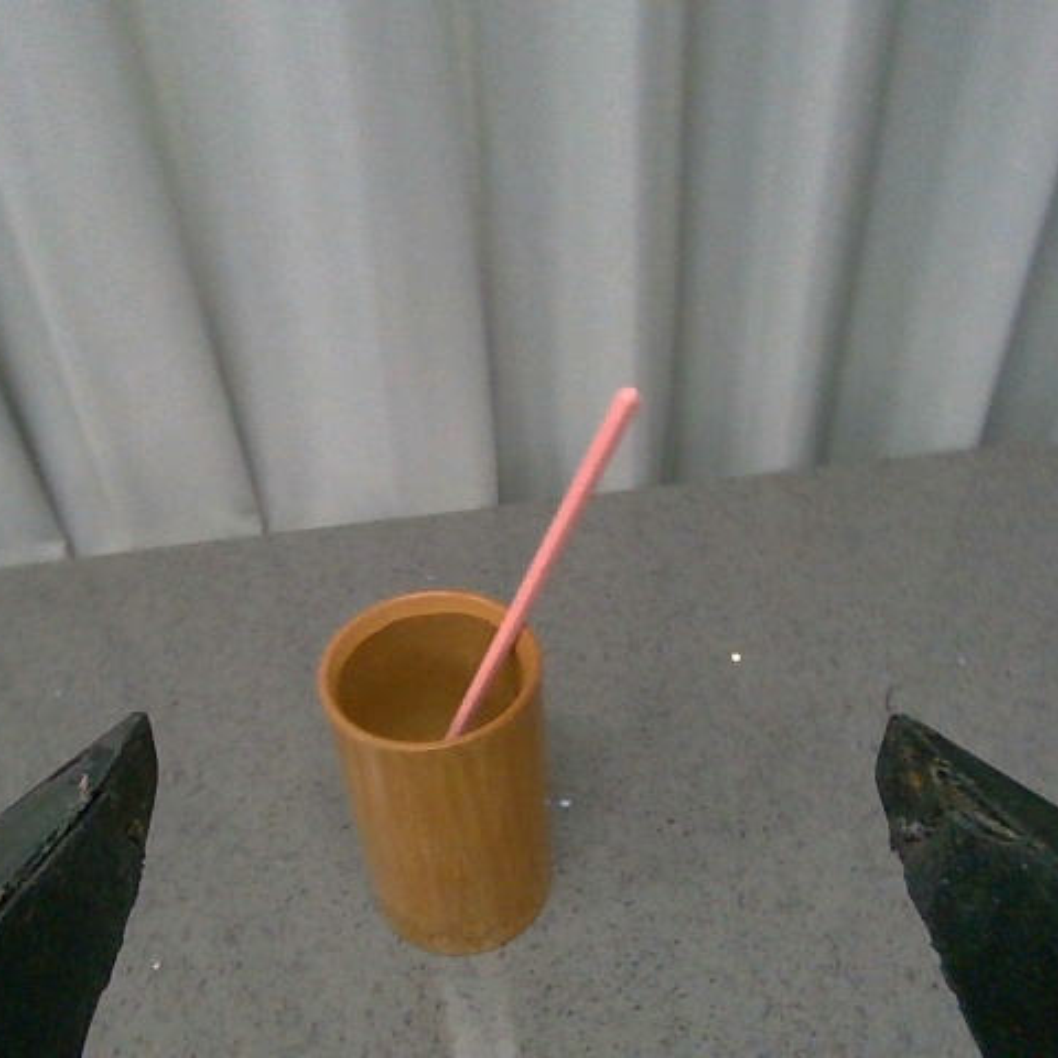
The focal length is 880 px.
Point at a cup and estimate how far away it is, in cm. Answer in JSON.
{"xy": [450, 814], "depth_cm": 30.6}
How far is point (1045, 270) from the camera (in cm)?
59.1
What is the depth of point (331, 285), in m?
0.536
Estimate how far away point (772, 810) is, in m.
0.401
